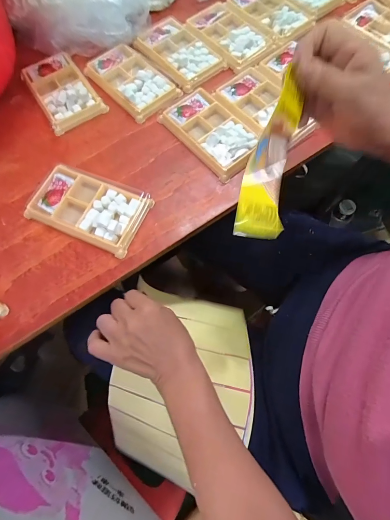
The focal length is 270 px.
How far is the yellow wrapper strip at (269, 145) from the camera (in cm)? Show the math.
Edge pixels: (290, 62), (260, 238)
True size: about 16.1 cm
Apparent size = sqrt((290 - 260)^2 + (238 - 62)^2) = 179 px
Distance from the camera = focal length * true size / apparent size = 270 * 16.1 / 179 = 24.3 cm
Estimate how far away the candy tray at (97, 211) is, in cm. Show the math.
Edge pixels: (40, 186), (138, 228)
True size: about 12.9 cm
Apparent size = sqrt((138 - 40)^2 + (228 - 186)^2) = 107 px
Distance from the camera = focal length * true size / apparent size = 270 * 12.9 / 107 = 32.6 cm
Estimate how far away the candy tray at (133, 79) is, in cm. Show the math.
Edge pixels: (102, 53), (163, 109)
True size: about 11.7 cm
Apparent size = sqrt((163 - 102)^2 + (109 - 53)^2) = 83 px
Distance from the camera = focal length * true size / apparent size = 270 * 11.7 / 83 = 38.1 cm
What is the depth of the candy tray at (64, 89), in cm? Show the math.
Edge pixels: (45, 58), (83, 123)
True size: about 10.6 cm
Apparent size = sqrt((83 - 45)^2 + (123 - 58)^2) = 75 px
Distance from the camera = focal length * true size / apparent size = 270 * 10.6 / 75 = 38.2 cm
